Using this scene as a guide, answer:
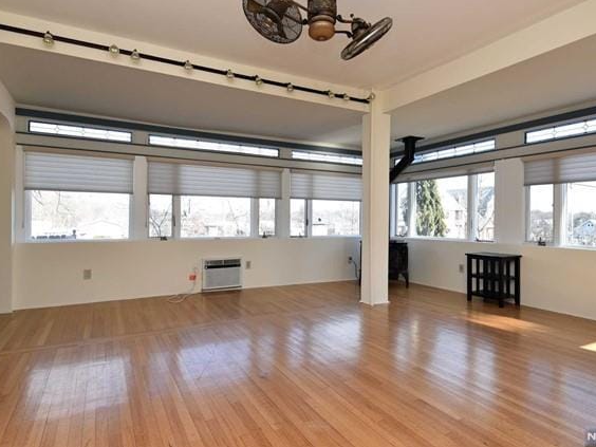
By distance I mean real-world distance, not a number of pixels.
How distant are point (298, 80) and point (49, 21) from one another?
2.33 m

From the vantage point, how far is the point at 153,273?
5.10 metres

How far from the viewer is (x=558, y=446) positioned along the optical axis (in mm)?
1777

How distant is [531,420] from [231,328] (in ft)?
8.42

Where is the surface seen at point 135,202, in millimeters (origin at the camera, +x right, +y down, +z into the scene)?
(-2275, -296, 5032)

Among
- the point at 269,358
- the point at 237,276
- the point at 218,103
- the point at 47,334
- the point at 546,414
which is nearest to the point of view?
the point at 546,414

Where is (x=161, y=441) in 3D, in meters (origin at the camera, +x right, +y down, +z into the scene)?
(-0.68, 1.08, 1.79)

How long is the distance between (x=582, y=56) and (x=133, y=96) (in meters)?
4.35

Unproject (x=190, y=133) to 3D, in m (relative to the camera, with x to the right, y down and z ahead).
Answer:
(-1.62, -1.35, 5.42)

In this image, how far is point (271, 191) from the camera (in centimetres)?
600

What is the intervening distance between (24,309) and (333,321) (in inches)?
146

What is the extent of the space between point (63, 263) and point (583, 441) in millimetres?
5235

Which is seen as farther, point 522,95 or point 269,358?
point 522,95

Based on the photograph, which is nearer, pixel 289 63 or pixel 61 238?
pixel 289 63

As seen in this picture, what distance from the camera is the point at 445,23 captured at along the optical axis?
2936 mm

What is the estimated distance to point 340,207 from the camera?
269 inches

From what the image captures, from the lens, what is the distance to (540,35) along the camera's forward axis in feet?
9.56

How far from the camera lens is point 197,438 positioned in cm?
182

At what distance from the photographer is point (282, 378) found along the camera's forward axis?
2517mm

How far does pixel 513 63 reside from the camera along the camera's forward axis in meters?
3.11

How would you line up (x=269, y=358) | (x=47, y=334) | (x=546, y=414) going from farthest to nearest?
(x=47, y=334), (x=269, y=358), (x=546, y=414)

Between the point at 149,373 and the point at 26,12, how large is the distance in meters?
2.95

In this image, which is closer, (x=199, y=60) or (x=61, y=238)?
(x=199, y=60)
